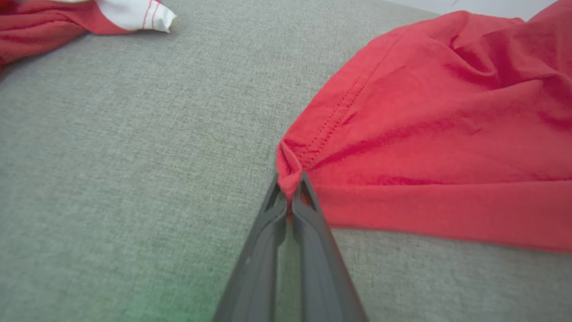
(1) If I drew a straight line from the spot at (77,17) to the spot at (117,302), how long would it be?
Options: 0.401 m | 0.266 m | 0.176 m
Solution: 0.176 m
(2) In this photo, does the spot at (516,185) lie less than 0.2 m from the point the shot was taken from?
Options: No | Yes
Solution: Yes
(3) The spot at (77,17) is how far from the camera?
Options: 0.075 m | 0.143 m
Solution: 0.143 m
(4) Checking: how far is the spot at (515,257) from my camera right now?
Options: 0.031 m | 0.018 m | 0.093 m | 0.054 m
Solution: 0.093 m
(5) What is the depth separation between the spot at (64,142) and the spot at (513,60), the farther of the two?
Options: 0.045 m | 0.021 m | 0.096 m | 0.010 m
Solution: 0.045 m
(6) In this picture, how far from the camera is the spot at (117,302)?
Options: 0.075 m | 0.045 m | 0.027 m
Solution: 0.075 m
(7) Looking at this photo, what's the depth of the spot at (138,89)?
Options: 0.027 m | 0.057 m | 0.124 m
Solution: 0.124 m
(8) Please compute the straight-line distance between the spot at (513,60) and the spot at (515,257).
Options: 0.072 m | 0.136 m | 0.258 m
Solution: 0.136 m
